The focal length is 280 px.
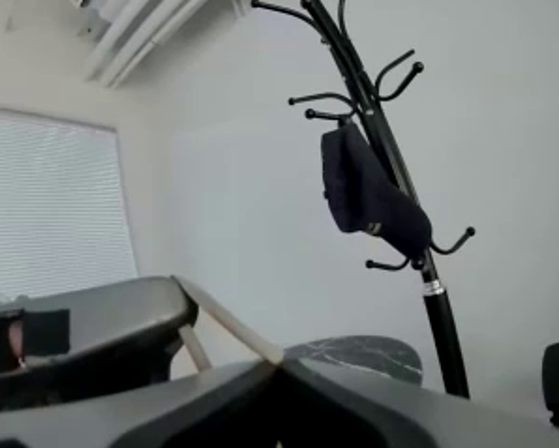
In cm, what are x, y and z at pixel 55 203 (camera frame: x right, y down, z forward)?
(-136.0, -12.0, 144.9)

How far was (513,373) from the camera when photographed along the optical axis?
856mm

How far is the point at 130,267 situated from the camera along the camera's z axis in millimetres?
1690

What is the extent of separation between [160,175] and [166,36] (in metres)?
0.983

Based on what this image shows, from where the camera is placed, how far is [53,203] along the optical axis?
1.442 meters

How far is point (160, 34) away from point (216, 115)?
0.714 m

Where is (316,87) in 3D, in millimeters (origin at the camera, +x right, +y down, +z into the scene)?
(180, -667, 1293)

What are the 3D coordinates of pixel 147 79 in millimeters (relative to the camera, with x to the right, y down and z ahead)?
(-1108, -1212, 2087)

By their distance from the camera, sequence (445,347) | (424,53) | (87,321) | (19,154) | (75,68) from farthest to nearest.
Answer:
(75,68), (19,154), (424,53), (445,347), (87,321)

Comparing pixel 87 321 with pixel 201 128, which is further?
pixel 201 128

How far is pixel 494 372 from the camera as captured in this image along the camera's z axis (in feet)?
2.945

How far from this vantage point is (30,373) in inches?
3.39

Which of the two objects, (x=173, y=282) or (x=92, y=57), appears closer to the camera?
(x=173, y=282)

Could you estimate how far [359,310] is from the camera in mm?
1208

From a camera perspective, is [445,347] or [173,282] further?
[445,347]

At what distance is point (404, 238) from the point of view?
47.1 cm

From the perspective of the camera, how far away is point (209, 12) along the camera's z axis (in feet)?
5.542

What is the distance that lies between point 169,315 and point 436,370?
1269 millimetres

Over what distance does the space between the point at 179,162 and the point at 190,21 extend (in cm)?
109.3

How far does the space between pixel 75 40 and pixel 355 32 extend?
6.970ft

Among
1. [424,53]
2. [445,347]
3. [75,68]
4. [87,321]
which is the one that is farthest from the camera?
[75,68]

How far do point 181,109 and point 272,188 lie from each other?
988 mm

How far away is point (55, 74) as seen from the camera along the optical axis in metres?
1.562
